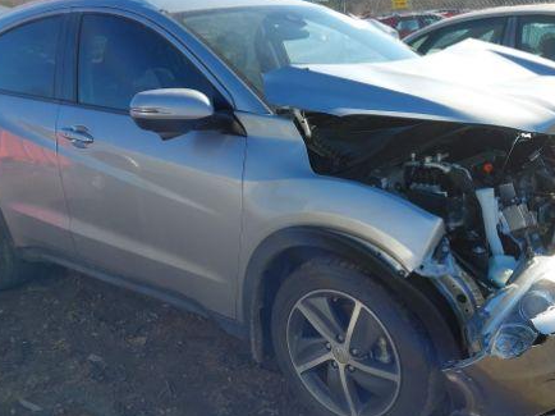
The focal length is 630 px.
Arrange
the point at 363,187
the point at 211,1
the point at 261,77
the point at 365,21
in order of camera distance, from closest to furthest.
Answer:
the point at 363,187
the point at 261,77
the point at 211,1
the point at 365,21

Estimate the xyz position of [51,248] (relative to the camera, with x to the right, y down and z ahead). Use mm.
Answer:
(-1384, 254, 3941)

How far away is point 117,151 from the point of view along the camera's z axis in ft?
10.6

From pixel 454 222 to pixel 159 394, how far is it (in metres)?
1.74

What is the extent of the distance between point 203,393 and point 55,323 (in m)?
1.39

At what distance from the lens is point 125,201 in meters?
3.24

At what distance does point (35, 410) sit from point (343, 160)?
77.6 inches

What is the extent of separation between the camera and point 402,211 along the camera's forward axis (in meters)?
2.34

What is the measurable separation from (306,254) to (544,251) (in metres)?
0.98

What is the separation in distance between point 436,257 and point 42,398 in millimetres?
2192

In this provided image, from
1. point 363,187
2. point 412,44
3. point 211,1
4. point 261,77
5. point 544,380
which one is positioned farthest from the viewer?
point 412,44

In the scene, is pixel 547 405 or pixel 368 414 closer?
pixel 547 405

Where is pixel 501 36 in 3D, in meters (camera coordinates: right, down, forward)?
(2.17, -1.65, 6.06)

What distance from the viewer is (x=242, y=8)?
351cm

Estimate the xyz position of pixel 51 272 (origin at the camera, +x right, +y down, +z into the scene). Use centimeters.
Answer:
(-168, 48, 479)

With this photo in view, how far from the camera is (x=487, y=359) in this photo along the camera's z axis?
206 cm

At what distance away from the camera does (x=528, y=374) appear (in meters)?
2.04

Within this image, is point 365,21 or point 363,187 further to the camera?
point 365,21

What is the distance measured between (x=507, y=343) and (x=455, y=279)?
30 cm

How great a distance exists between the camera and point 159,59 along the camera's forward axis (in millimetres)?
3164

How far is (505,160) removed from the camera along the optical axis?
2687 millimetres

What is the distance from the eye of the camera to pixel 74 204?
356 cm

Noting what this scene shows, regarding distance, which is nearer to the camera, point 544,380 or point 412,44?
point 544,380
